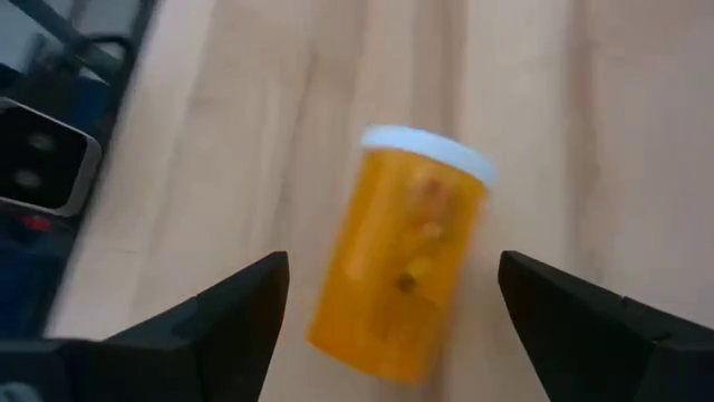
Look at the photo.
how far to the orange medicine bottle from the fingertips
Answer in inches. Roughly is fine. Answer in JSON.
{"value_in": 1}
